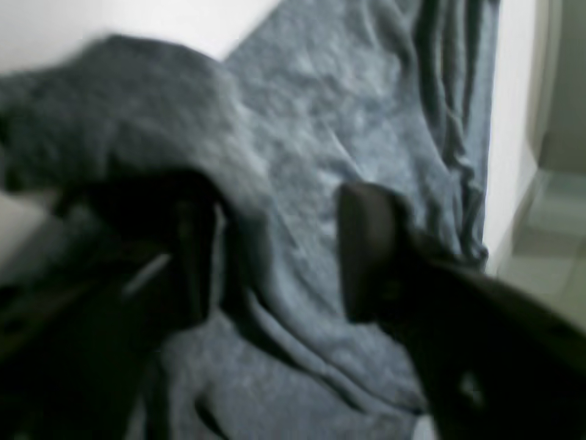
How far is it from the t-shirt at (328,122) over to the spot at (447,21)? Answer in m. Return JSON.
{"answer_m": 0.152}
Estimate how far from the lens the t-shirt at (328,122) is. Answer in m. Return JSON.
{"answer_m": 0.200}
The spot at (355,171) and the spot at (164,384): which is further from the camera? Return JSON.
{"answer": "spot at (355,171)"}
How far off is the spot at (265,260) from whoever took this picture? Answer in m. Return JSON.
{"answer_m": 0.160}
